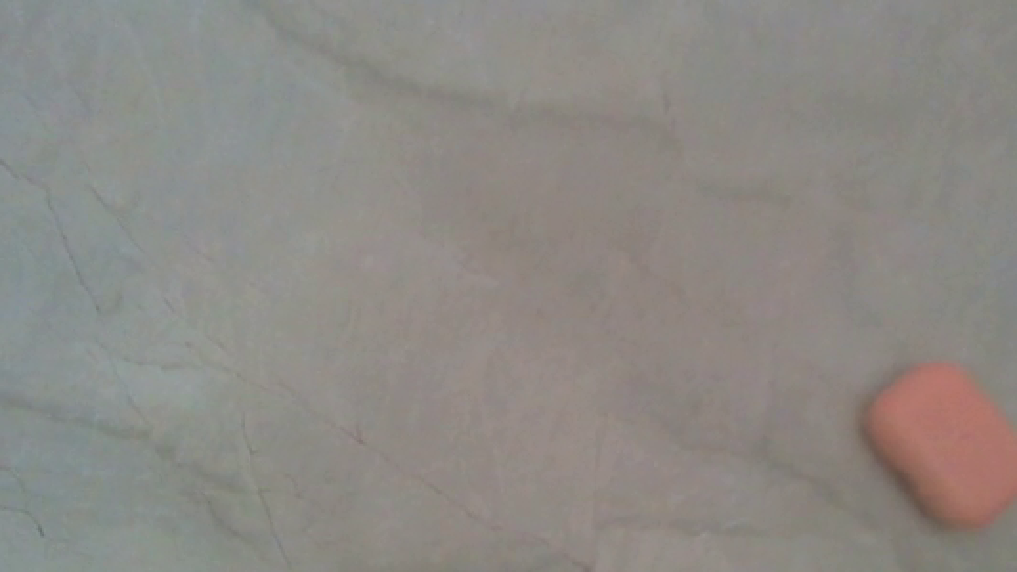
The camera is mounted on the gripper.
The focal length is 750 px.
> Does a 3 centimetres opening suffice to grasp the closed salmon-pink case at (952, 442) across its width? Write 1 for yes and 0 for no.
0
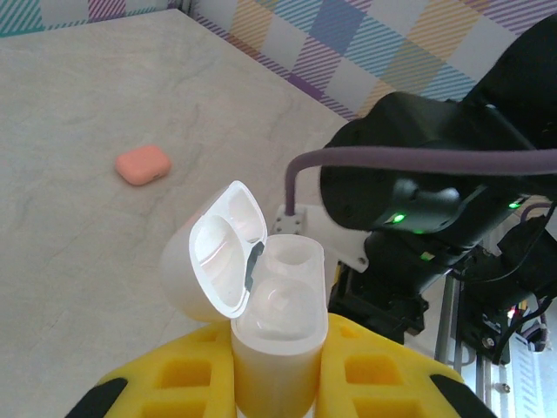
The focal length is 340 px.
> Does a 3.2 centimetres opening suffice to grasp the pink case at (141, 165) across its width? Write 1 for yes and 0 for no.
0
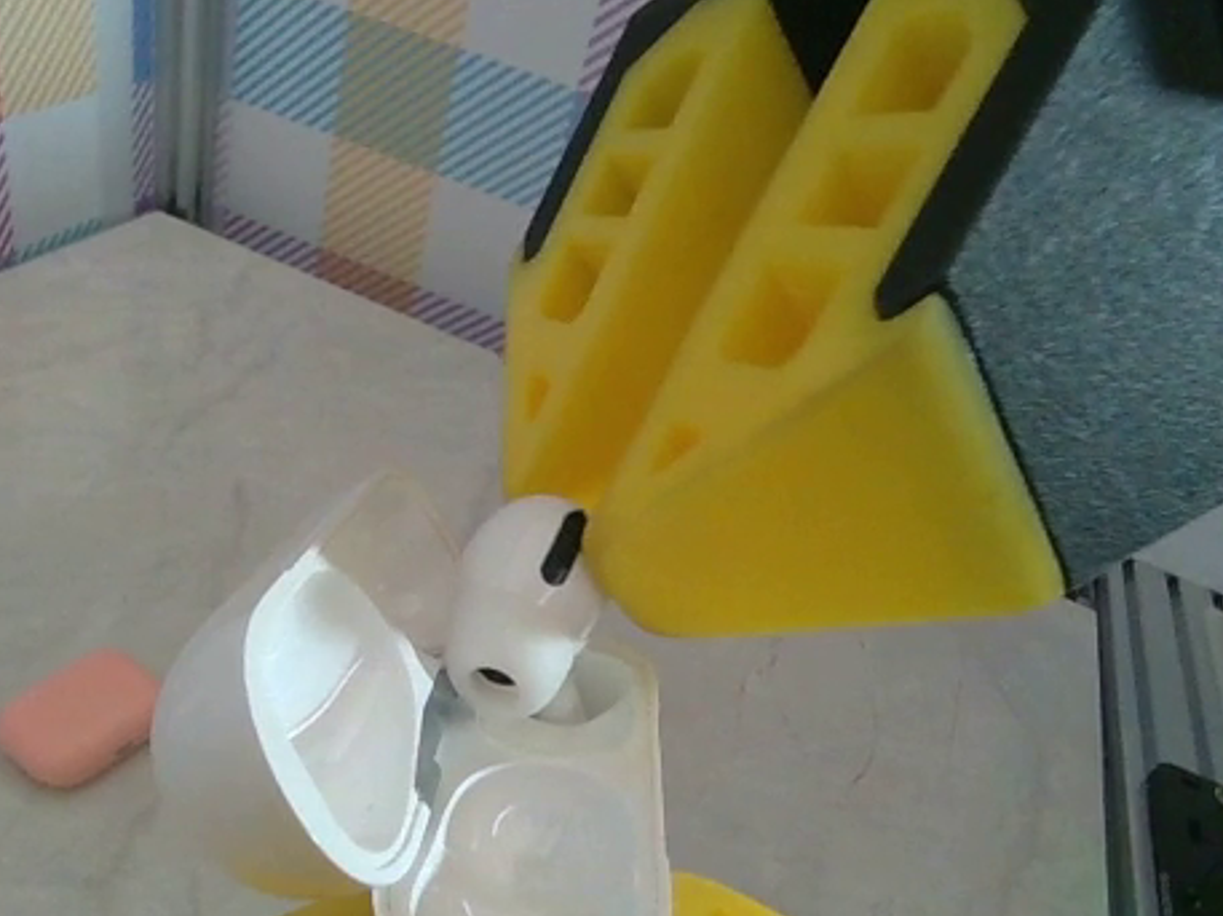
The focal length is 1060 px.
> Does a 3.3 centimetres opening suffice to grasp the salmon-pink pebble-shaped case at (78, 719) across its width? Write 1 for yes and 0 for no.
0
